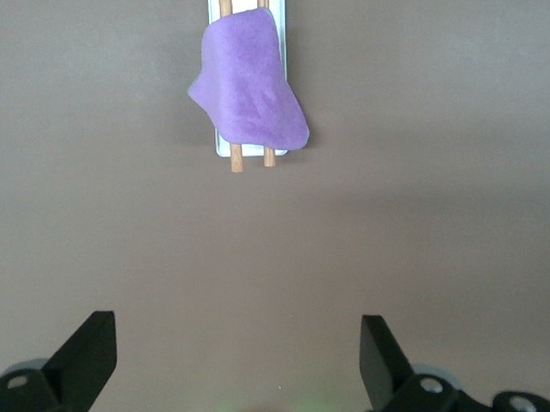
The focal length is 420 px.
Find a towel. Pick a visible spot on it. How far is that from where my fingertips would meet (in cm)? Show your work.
Where the fingertips would meet: pixel (239, 337), depth ≈ 16.4 cm
Towel: pixel (242, 89), depth ≈ 47.4 cm
Forward = object depth - fingertip depth = 47.4 - 16.4 = 31.0 cm
Right of the fingertips ≈ -1.6 cm
Down from the fingertips ≈ -16.6 cm
Straight-line distance = √(forward² + right² + down²) = √(31.0² + (-1.6)² + (-16.6)²) = 35.2 cm
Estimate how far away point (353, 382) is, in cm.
69.4
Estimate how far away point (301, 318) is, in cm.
67.3
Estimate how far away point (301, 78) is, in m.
0.597
